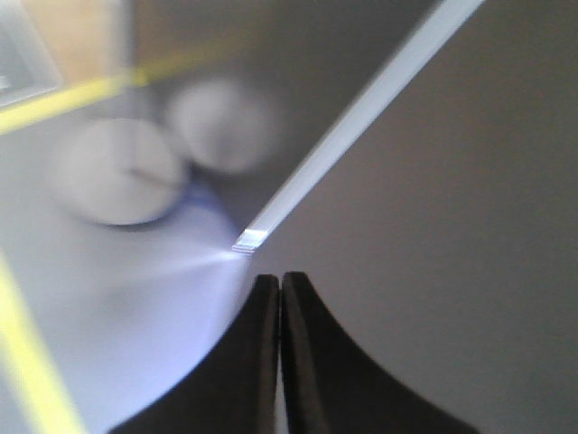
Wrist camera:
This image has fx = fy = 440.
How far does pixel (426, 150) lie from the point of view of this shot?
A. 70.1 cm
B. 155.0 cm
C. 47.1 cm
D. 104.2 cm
C. 47.1 cm
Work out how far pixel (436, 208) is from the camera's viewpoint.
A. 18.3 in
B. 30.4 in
A. 18.3 in
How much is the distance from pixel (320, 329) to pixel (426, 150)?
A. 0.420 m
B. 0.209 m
A. 0.420 m
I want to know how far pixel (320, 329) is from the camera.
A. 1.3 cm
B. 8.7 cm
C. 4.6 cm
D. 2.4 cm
B. 8.7 cm
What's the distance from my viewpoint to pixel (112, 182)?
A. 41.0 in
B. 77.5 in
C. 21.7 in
A. 41.0 in
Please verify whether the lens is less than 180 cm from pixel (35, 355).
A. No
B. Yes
B. Yes
